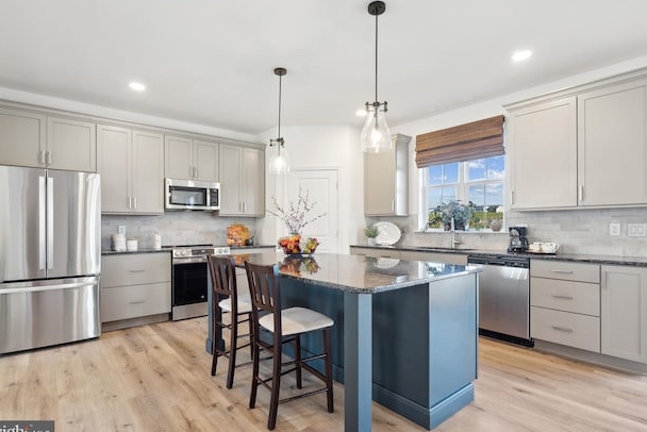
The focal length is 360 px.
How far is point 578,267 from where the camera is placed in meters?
3.07

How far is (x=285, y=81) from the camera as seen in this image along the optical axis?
3711 millimetres

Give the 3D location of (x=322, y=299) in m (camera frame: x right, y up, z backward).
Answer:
(0.00, -0.64, -2.75)

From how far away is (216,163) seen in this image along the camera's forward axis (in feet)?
16.9

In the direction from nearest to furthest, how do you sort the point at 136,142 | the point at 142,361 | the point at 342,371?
the point at 342,371, the point at 142,361, the point at 136,142

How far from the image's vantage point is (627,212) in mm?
3232

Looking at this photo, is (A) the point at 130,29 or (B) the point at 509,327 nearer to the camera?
(A) the point at 130,29

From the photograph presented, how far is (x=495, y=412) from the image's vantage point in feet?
7.32

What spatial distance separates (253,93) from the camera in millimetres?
4031

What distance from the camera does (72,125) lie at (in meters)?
4.01

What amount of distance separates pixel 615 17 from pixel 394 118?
267 cm

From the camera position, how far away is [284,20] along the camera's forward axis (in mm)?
2598

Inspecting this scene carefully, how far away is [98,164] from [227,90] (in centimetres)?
175

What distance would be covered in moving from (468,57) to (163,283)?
13.4 ft

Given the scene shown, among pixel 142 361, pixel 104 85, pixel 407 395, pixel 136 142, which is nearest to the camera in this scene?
pixel 407 395

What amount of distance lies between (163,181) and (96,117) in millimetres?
1017

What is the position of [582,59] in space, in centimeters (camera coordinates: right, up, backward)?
(225, 137, -316)

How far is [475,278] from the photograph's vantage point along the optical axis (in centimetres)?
241

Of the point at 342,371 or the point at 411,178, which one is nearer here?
the point at 342,371

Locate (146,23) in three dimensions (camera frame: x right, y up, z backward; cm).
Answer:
(-129, 139, -261)

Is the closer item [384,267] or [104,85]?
[384,267]

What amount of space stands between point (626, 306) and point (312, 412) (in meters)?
2.56

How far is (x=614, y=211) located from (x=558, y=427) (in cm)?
219
